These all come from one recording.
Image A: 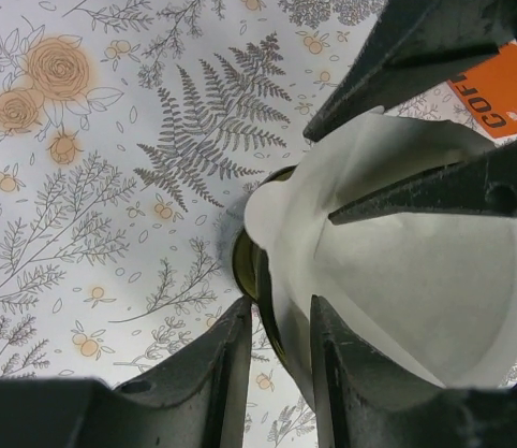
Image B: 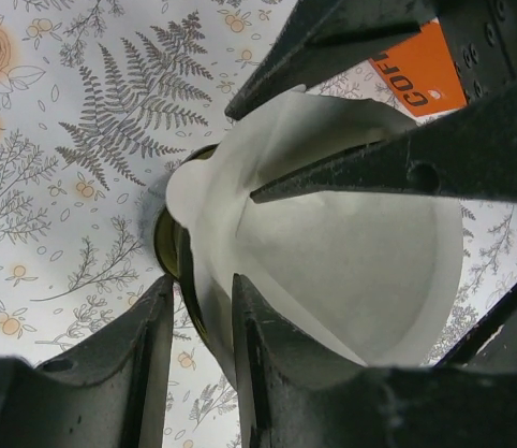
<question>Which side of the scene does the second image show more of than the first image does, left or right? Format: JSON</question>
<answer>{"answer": "right"}</answer>
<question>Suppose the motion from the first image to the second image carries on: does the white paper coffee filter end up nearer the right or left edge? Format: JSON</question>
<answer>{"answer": "left"}</answer>
